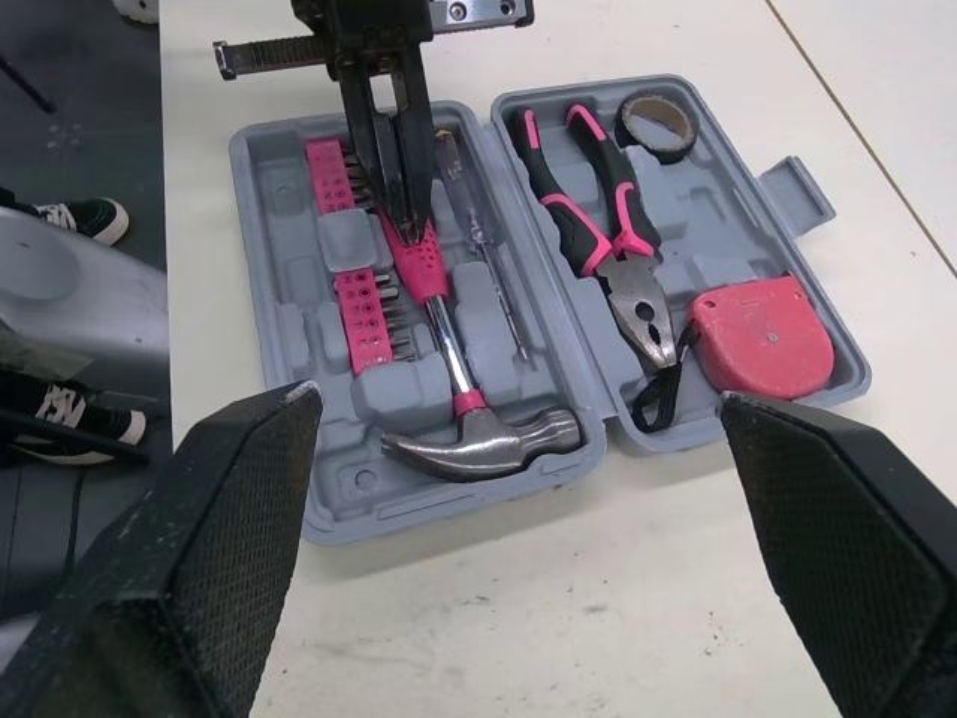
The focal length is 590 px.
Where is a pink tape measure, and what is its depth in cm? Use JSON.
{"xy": [763, 337], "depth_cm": 25.0}
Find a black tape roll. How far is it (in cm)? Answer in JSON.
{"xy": [658, 123], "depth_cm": 32.0}
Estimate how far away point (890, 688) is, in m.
0.063
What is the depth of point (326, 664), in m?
0.203
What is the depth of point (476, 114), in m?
0.320
